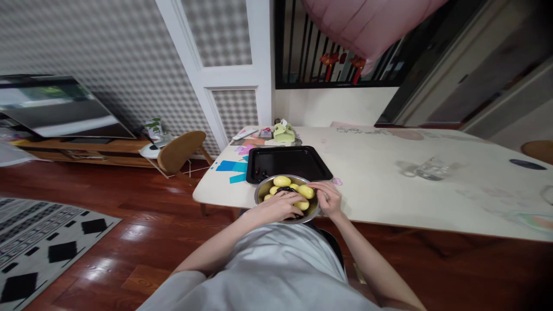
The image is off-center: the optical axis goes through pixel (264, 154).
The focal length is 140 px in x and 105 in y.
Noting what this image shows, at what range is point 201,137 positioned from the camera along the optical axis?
0.908m

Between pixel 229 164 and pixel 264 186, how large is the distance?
0.260 metres

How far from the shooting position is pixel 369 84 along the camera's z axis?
112.7 cm

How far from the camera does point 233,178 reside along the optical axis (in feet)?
1.841

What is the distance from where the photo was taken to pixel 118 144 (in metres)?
1.599

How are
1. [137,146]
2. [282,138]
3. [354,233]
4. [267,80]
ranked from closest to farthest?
[354,233] < [282,138] < [267,80] < [137,146]

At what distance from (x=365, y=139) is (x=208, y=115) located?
1.252 m

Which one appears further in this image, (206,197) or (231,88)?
(231,88)

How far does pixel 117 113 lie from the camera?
1456mm

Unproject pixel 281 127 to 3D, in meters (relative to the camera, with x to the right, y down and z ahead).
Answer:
(0.098, -0.202, 0.777)

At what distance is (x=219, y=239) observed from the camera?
0.310 m

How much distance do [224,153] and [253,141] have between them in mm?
207

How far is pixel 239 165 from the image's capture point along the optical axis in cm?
63.9

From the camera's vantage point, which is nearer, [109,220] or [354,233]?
[354,233]

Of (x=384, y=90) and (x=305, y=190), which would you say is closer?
(x=305, y=190)

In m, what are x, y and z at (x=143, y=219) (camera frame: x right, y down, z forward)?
(-1.043, 0.742, 1.164)

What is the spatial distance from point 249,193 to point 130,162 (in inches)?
80.54

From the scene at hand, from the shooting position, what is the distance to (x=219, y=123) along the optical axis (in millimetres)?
1321

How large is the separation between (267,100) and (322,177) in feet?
2.898

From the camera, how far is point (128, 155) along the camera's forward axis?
65.73 inches

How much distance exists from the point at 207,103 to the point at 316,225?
1.335 metres

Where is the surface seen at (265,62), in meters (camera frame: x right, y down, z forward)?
(0.006, -0.779, 0.864)

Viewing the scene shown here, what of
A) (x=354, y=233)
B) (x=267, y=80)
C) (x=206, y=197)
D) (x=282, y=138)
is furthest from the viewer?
(x=267, y=80)
